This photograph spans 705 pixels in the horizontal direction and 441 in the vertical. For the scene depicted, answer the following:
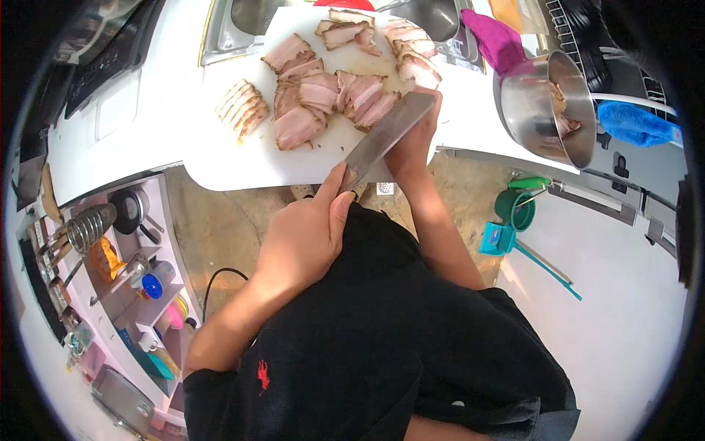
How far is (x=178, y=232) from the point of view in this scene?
3.988ft

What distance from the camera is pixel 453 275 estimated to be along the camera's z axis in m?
0.280

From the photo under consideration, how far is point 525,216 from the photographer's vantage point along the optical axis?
1313 mm

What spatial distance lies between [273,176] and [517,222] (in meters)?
1.707

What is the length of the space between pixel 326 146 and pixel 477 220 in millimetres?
1484

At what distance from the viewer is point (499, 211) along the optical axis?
4.780 ft

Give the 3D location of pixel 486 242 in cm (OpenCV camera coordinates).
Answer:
(107.4, 6.9, 153.5)

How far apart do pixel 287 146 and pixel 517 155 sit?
1.476 meters

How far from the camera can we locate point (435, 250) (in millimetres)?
281

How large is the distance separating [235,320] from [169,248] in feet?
4.770

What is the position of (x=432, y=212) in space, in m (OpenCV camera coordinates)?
(0.107, -0.028, 0.277)

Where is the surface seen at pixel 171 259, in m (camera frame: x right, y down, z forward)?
(-1.228, 0.179, 1.182)

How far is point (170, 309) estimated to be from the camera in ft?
3.674

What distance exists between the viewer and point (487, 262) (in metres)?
1.651

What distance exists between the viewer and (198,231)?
4.053ft

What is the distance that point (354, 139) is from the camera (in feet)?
0.927

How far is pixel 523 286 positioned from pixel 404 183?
1.791 metres

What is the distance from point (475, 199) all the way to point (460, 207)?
11.8 centimetres
